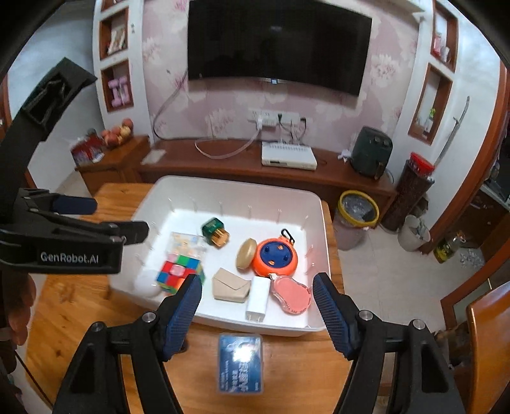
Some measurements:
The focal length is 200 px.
gripper aperture needed for the pink tag? -> Approx. 0.045 metres
Distance between the blue-labelled card box at x=240, y=363 and the white charger at x=257, y=297 please -> Approx. 0.093 metres
